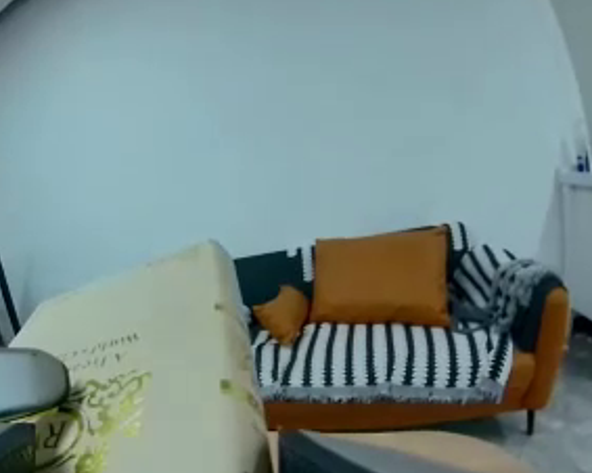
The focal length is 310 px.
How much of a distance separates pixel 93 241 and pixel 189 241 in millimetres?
633

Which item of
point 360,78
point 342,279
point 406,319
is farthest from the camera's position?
point 360,78

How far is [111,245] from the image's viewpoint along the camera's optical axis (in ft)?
5.266

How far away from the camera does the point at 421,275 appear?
1209mm

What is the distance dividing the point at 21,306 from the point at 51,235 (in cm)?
73.1

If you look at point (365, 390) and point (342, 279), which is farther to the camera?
point (342, 279)

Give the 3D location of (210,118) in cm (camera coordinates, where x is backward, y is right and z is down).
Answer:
(-148.9, -38.2, -58.5)

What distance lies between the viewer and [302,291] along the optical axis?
145.6cm

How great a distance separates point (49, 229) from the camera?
160.0 centimetres

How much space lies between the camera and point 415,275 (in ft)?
3.991

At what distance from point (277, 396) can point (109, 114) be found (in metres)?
1.615

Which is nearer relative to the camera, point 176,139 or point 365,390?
point 365,390

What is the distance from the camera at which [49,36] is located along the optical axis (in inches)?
55.46

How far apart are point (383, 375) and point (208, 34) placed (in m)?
1.610

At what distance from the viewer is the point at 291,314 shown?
1.193 m

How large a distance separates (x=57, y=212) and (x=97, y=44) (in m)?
1.057

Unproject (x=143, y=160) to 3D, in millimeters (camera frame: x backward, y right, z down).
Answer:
(-1524, -768, -427)

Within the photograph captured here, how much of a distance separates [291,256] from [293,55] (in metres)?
0.918

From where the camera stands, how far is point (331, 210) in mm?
1532

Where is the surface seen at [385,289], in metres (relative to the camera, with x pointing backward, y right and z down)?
(-1.226, 0.333, 0.188)

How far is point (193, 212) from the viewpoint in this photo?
155.8 centimetres

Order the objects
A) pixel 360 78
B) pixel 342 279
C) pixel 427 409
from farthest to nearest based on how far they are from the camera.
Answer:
1. pixel 360 78
2. pixel 342 279
3. pixel 427 409
